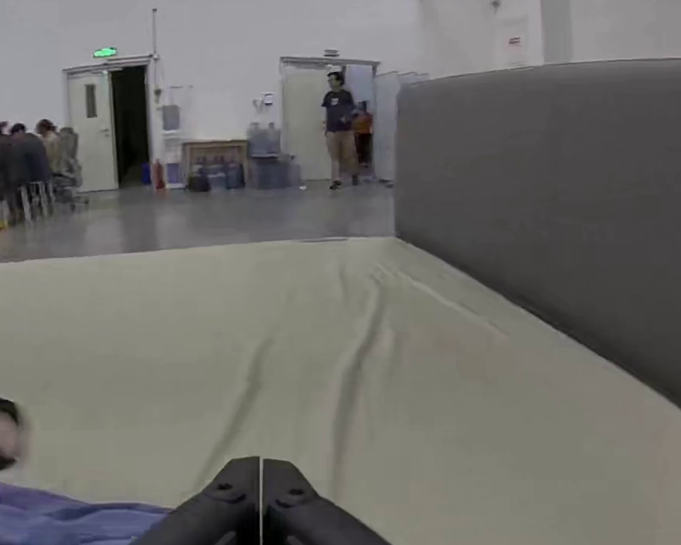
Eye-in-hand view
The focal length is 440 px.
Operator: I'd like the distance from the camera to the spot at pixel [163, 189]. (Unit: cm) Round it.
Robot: The spot at pixel [163, 189] sits about 657 cm away.
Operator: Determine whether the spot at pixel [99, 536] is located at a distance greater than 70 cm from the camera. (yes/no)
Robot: no
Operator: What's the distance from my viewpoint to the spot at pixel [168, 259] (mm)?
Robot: Roughly 1174 mm from the viewpoint.
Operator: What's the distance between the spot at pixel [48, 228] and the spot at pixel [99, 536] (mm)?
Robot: About 4766 mm apart.
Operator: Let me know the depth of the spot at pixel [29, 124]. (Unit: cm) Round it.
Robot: It's about 559 cm away.
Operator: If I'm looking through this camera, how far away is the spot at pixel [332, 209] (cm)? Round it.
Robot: The depth is 530 cm.
